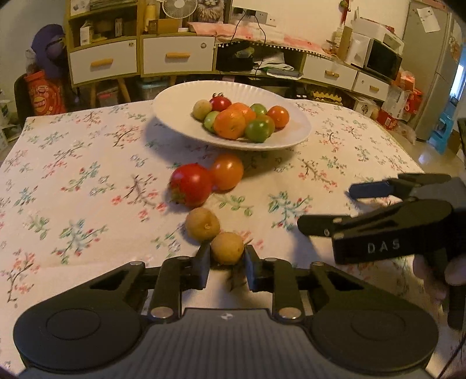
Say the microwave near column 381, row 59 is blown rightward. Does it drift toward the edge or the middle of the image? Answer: the edge
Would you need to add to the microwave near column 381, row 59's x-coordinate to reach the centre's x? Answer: no
